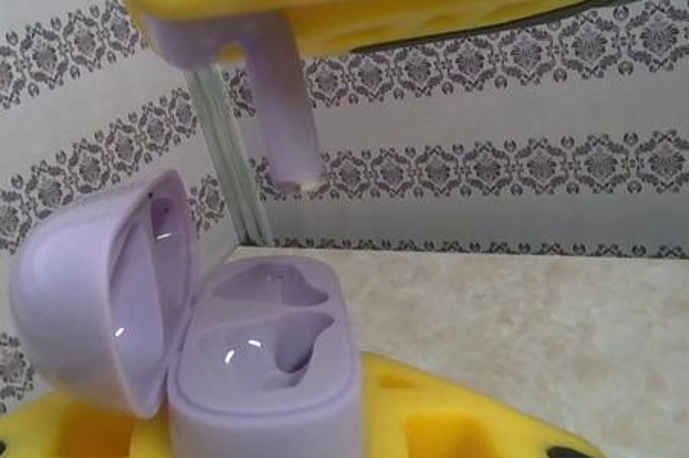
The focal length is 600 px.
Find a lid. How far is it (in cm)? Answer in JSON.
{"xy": [106, 272], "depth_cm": 5.9}
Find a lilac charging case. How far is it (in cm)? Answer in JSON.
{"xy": [248, 347], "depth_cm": 6.8}
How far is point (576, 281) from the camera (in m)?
0.585
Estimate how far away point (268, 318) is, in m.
0.071
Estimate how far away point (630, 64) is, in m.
0.584
